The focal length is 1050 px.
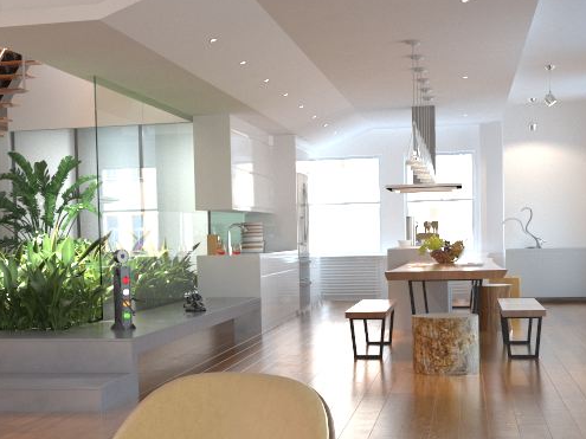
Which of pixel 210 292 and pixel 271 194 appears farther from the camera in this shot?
pixel 271 194

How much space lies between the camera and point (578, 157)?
14.8 metres

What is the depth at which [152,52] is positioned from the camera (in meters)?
7.20

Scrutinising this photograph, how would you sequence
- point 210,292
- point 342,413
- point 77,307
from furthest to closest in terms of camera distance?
point 210,292, point 77,307, point 342,413

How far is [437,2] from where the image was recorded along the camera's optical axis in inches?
284

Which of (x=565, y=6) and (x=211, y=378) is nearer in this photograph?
(x=211, y=378)

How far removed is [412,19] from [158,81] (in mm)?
2106

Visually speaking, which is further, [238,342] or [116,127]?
[238,342]

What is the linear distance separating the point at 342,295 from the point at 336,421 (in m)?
10.3

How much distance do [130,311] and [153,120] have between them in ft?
9.13

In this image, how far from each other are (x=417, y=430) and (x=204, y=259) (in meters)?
5.89

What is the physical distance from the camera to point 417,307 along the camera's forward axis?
10787 mm

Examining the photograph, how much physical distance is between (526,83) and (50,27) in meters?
7.67

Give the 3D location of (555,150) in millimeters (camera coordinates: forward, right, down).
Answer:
(14814, 3599, -929)

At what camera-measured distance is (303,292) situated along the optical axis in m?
13.6

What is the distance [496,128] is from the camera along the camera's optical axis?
15.4 m

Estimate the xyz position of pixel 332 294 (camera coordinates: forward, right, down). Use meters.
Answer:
(15.72, 0.58, 1.12)

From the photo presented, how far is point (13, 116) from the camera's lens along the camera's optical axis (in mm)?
11883

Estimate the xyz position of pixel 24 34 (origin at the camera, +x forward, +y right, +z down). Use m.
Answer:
(6.43, -1.65, -1.13)

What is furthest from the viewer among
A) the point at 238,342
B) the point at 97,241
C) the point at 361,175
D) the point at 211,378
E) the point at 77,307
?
the point at 361,175

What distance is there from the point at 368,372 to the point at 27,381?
8.27 ft

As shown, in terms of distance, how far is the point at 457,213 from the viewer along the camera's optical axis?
51.4ft

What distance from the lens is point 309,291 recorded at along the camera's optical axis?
1414 cm
